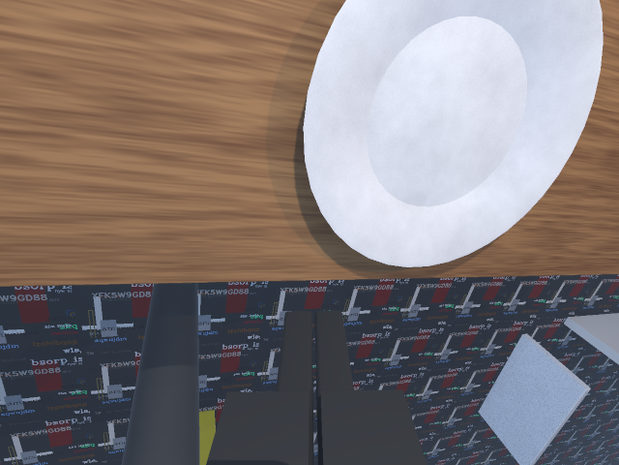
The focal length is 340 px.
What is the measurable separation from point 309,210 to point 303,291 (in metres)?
0.912

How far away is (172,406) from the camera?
0.444 metres

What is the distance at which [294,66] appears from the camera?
7.97 inches

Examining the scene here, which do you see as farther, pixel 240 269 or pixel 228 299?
pixel 228 299

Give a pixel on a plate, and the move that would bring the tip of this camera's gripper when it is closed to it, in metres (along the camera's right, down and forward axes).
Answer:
(445, 118), offset (0.096, -0.114, 0.114)

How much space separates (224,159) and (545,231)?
315 mm

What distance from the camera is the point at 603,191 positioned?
0.334 m

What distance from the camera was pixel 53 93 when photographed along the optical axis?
6.91 inches

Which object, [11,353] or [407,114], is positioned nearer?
[407,114]

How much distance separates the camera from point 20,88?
171 millimetres

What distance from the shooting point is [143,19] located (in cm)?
17.2

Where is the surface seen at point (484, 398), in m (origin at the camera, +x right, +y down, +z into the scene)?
(0.947, 0.899, 1.841)

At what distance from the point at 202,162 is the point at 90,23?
0.085m

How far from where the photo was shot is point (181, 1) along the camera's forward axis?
173 mm

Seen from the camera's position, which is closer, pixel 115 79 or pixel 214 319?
pixel 115 79

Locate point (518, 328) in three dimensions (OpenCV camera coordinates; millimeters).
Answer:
(1001, 460, 1623)

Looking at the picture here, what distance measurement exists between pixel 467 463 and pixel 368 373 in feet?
4.504

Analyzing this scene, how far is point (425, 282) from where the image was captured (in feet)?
4.226
